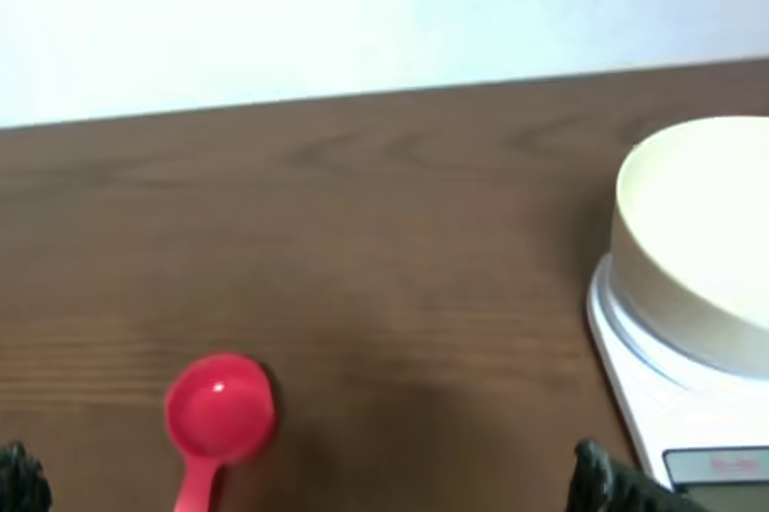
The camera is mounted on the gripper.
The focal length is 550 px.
<question>How far must the arm move sideways so the gripper is aligned with the white scale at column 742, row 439?</question>
<answer>Something like 23.0 centimeters right.</answer>
<question>How far must the arm move sideways so the gripper is aligned with the scoop at column 222, row 412?</question>
<answer>Something like 5.6 centimeters left.</answer>
<question>How far into the scene is the white scale, counting from the camera?</question>
<answer>Looks like 29.1 centimeters.</answer>
